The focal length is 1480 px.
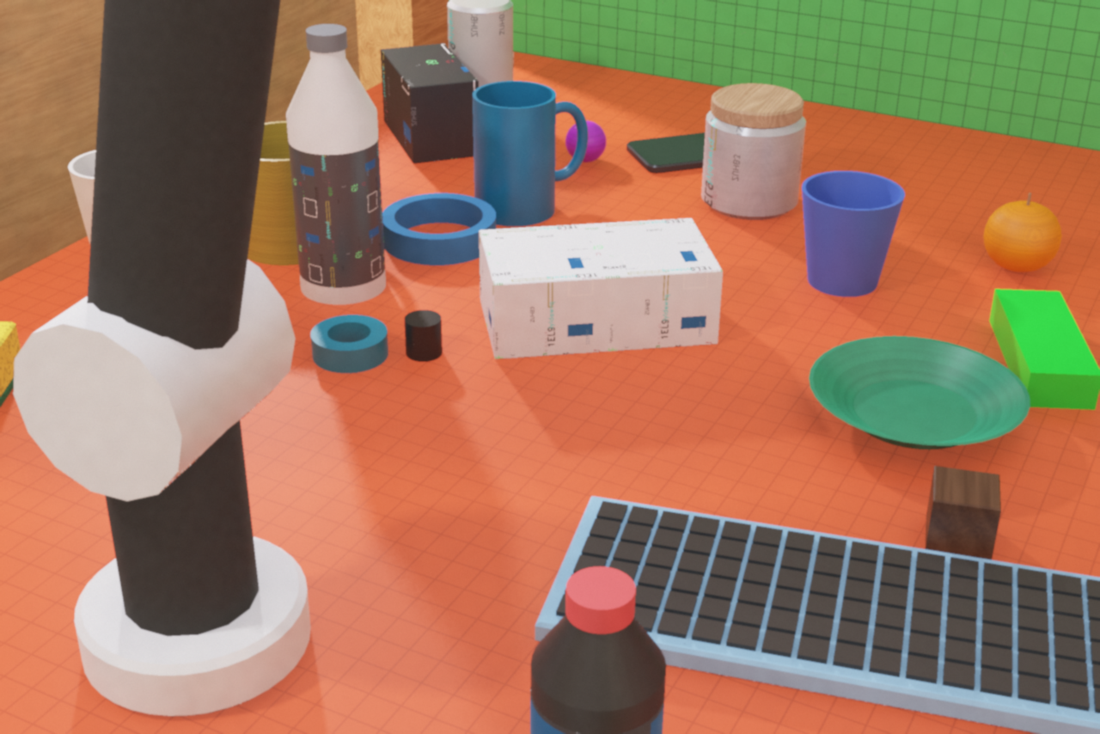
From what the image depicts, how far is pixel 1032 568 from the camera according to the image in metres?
0.861

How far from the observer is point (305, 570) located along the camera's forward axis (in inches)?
34.53

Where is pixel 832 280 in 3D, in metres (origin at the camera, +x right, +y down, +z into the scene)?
(0.226, -0.069, 1.188)

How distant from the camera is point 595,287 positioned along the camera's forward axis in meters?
1.083

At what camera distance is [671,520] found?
89.5 cm

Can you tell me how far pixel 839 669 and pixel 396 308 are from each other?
20.40 inches

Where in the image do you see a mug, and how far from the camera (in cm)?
(521,149), 127.4 cm

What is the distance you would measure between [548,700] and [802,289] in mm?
633

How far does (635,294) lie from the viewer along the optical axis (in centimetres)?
109.1

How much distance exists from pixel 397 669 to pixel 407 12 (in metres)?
2.324

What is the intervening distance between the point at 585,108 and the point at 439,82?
0.220 metres

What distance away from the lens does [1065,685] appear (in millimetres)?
770

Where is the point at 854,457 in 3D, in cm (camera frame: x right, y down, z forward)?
(20.3, 6.0, 98.8)

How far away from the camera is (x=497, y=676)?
2.616 feet

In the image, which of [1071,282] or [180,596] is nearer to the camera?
[180,596]

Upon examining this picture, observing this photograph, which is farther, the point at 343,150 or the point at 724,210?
the point at 724,210

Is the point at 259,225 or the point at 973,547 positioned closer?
the point at 973,547

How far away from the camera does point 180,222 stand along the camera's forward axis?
0.647 meters
